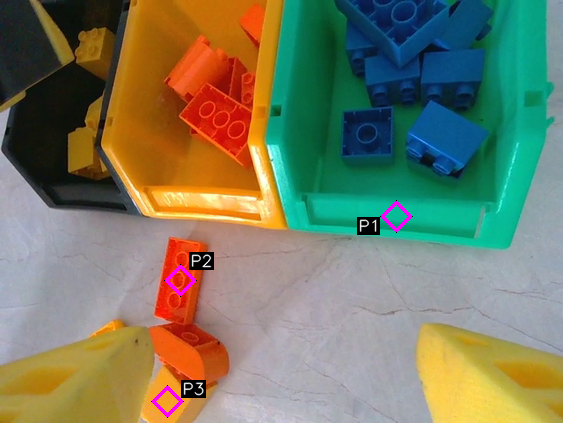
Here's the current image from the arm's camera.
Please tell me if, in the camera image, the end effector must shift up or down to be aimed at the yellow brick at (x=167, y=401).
down
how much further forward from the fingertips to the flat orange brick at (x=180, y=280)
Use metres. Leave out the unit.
0.156
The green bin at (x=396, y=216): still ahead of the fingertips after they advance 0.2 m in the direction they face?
no
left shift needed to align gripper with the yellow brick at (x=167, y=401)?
yes
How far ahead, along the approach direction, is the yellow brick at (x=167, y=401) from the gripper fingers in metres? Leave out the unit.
0.085
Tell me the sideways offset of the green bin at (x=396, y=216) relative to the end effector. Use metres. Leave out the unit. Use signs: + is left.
-0.062
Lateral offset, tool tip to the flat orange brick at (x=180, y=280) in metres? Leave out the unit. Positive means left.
0.080
